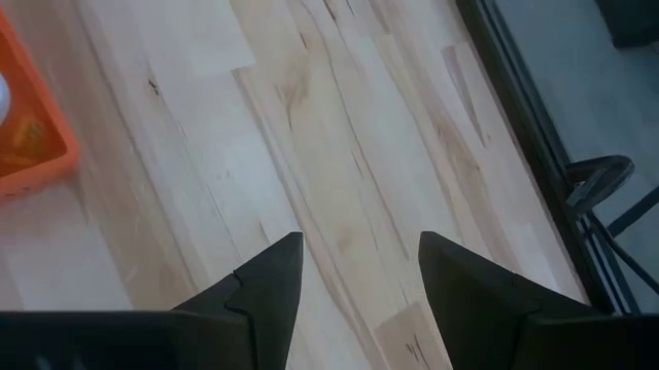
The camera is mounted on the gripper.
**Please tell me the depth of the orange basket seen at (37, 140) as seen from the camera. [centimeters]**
14.8 centimetres

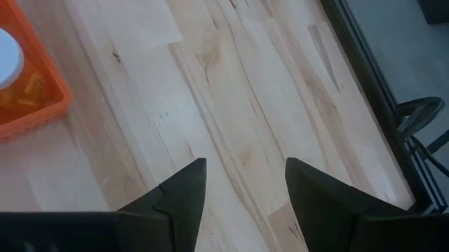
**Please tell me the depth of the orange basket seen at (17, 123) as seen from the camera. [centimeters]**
14.0 centimetres

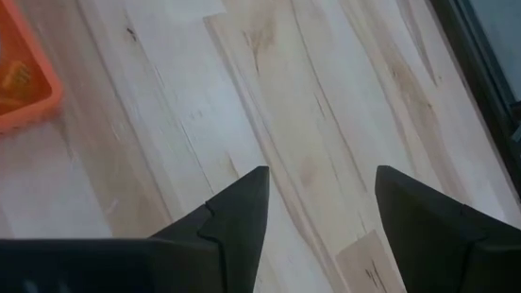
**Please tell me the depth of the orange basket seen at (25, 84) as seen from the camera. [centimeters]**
14.8 centimetres

